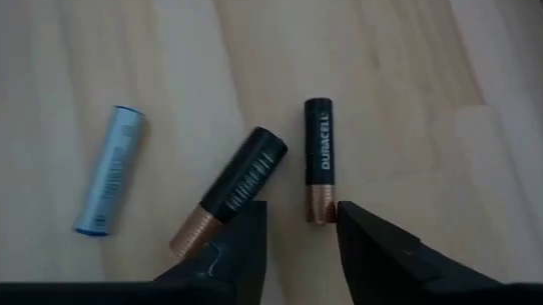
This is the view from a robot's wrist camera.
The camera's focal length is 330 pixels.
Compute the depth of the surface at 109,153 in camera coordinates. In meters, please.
0.107

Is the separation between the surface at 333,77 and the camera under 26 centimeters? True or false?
true

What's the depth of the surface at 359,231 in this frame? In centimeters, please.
8.4

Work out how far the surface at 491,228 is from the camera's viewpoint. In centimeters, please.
11.6

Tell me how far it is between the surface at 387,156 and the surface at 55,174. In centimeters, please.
11.7

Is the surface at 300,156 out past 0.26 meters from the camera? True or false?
false

